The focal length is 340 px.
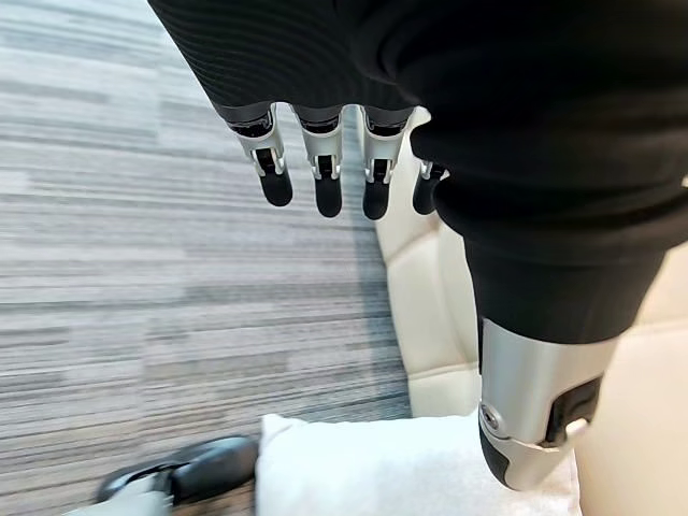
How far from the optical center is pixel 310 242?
2.134ft

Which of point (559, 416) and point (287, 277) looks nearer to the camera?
point (559, 416)

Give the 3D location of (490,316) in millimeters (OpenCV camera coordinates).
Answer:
(28, 8, 67)

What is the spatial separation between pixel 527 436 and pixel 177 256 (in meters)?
0.59

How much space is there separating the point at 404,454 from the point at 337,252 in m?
0.43

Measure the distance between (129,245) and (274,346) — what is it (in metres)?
0.28

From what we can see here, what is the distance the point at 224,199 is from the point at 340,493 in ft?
1.71

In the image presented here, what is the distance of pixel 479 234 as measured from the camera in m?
0.06

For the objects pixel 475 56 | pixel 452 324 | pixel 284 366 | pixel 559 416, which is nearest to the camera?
pixel 475 56

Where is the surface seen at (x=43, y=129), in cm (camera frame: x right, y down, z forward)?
(-53.1, -25.2, 57.0)

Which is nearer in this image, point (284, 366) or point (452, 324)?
point (452, 324)

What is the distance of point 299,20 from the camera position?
6.4 centimetres

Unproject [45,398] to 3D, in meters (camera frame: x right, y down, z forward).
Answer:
(-0.400, 0.159, 0.433)

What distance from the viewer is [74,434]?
1.410 ft

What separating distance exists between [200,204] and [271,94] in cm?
58.4

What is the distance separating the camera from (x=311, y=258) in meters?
0.64

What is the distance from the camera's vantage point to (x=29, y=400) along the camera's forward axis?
0.43m

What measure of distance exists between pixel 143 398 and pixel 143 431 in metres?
0.04

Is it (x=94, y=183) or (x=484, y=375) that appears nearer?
(x=484, y=375)

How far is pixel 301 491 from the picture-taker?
1.125 feet

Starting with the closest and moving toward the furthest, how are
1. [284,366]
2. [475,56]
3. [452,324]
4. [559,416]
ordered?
[475,56] < [559,416] < [452,324] < [284,366]

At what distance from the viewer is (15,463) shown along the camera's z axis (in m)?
0.40

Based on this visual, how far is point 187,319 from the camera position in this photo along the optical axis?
52.6 centimetres
